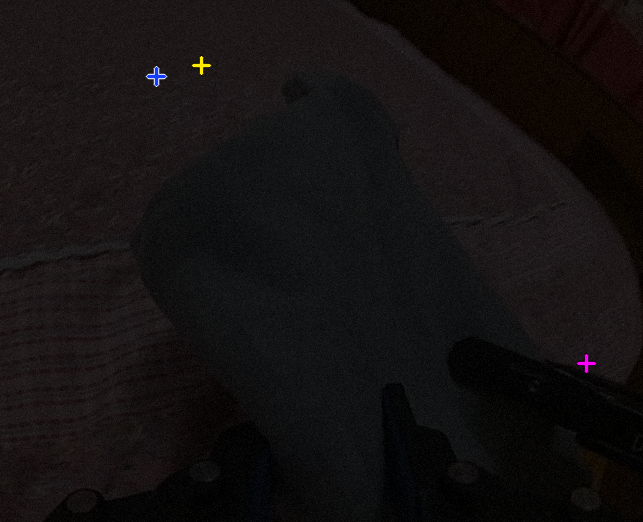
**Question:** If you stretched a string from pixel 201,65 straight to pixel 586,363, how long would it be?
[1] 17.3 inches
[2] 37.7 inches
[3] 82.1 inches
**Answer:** [1] 17.3 inches

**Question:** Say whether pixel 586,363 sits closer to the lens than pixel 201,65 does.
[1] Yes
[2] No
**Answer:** [1] Yes

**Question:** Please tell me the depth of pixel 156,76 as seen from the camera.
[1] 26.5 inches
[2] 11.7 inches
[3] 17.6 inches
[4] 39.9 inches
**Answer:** [2] 11.7 inches

